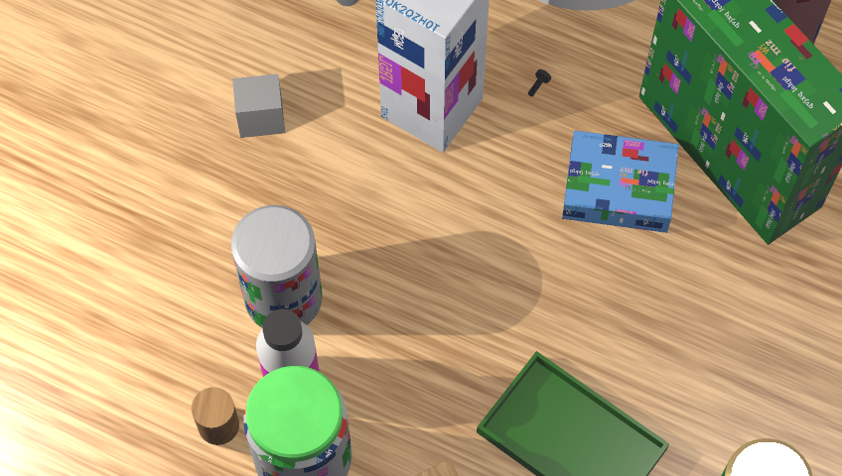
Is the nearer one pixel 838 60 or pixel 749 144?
pixel 749 144

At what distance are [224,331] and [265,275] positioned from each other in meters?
0.129

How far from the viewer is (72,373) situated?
4.907 ft

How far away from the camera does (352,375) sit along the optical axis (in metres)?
1.495

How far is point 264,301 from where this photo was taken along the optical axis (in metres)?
1.445

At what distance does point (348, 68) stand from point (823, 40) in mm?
431

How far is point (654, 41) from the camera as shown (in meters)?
1.504

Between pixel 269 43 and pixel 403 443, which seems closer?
pixel 403 443

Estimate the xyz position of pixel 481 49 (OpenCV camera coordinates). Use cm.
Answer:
(5.0, -15.9, 150.5)

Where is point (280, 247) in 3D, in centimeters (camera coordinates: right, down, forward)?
(-11.0, 0.7, 140.9)

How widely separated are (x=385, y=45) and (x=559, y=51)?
0.711 feet

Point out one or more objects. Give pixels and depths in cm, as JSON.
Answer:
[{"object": "block", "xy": [258, 105], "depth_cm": 154.5}, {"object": "jar", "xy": [298, 424], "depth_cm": 135.0}]

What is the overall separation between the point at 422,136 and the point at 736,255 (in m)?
0.291

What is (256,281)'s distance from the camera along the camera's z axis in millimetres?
1407

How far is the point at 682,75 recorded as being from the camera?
1496mm

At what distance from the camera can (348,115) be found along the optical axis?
1594 millimetres

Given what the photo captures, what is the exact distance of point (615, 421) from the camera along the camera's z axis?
1.474 metres

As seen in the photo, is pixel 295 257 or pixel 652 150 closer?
pixel 295 257
